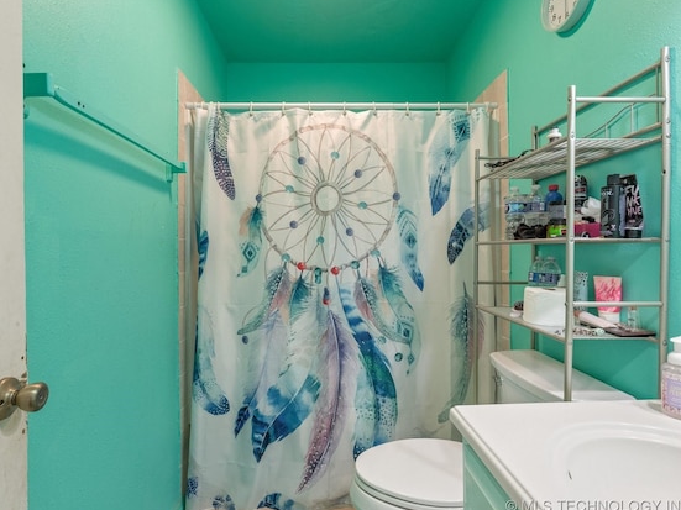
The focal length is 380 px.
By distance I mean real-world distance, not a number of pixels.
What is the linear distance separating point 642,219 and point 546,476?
66 cm

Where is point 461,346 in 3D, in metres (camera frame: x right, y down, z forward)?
(0.52, 0.39, 1.61)

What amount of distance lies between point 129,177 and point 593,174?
134 centimetres

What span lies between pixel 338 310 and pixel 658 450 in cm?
108

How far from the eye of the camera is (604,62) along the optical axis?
1002 mm

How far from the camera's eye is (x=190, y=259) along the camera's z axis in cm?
163

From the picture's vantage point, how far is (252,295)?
1.58 meters

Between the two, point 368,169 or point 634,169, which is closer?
point 634,169

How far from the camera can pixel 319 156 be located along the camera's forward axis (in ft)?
5.18

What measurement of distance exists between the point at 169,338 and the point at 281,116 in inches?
39.9

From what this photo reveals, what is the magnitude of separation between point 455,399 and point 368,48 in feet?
6.33

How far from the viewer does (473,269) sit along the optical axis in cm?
149

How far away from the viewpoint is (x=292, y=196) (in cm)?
157

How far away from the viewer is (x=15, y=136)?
54cm

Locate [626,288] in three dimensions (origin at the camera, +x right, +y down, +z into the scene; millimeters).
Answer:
(709, 83, 941)

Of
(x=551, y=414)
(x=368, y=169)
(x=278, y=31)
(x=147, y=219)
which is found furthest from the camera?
(x=278, y=31)

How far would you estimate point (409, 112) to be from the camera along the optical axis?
161 centimetres

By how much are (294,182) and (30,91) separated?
964mm

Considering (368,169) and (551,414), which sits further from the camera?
(368,169)

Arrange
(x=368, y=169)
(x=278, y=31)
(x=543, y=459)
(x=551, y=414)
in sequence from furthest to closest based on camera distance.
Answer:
(x=278, y=31)
(x=368, y=169)
(x=551, y=414)
(x=543, y=459)

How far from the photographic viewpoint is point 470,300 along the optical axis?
161 cm

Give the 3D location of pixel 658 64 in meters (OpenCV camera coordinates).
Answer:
(0.69, -0.42, 0.83)

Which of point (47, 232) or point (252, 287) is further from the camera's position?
point (252, 287)
